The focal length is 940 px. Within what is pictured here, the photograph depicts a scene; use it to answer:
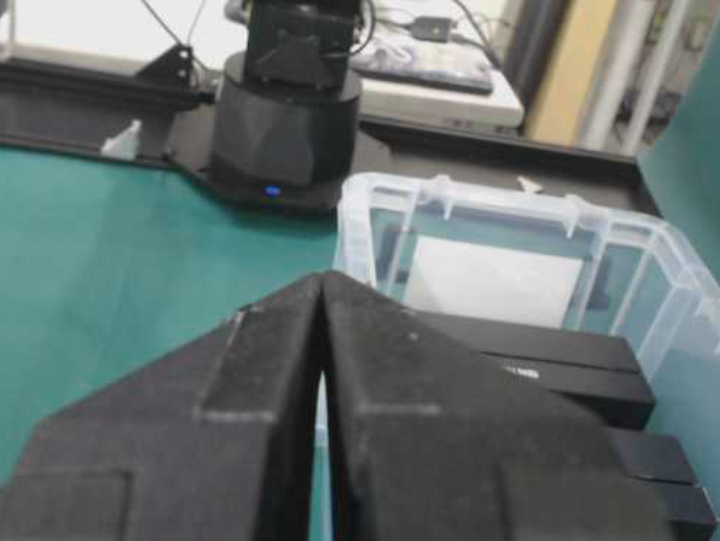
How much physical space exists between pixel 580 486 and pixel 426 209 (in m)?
0.41

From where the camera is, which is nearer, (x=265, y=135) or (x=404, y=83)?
(x=265, y=135)

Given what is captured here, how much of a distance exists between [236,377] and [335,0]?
24.12 inches

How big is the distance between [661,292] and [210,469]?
1.410 feet

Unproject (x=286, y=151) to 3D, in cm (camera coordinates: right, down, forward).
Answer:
(-5.5, -8.9, 70.5)

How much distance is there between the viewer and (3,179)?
27.71 inches

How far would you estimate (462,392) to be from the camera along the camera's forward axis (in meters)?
0.10

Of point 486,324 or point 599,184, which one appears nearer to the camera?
point 486,324

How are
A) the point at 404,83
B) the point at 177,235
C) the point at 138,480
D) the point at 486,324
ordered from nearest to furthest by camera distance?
the point at 138,480, the point at 486,324, the point at 177,235, the point at 404,83

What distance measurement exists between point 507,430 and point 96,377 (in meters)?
0.47

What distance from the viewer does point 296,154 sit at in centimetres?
70.8

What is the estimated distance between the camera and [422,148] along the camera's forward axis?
0.86 m

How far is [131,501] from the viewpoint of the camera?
0.08m

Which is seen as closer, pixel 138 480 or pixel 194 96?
pixel 138 480

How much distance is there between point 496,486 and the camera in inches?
3.16

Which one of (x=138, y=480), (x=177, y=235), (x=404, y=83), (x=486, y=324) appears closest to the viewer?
(x=138, y=480)

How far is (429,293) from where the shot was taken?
521 millimetres

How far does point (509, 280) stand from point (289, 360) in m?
0.41

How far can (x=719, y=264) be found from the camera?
0.70 metres

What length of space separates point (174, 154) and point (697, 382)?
17.55 inches

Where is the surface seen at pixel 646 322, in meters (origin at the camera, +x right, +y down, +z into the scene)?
(0.147, 0.027, 0.490)

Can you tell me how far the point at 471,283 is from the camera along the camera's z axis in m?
0.52

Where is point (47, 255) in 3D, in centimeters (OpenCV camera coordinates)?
(-21.0, -1.0, 62.4)
